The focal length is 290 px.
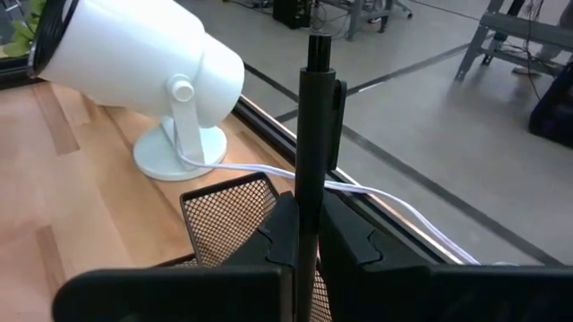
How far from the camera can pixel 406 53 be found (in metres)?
2.91

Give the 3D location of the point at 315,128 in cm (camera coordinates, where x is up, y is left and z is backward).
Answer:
(0.9, -0.9, -8.9)

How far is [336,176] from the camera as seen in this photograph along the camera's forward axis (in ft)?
1.00

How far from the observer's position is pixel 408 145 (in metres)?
1.78

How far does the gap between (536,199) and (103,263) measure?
6.281 feet

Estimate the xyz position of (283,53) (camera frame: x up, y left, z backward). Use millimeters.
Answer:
(998, 21, -2749)

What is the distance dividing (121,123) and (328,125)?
368 mm

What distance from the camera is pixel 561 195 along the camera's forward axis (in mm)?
1521

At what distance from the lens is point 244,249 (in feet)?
0.21

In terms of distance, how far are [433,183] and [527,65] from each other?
4.964 feet

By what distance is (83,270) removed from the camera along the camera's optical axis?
0.23 m

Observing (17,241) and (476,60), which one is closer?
(17,241)

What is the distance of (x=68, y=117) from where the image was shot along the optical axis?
15.04 inches

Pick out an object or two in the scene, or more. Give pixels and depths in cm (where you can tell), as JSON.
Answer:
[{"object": "white cable", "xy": [404, 204]}, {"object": "black pen", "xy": [312, 134], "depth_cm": 9.0}]

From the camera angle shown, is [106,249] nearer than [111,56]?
No

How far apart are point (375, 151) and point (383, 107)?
53.2 cm

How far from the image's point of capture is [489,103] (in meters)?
2.23

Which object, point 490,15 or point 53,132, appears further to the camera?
point 490,15
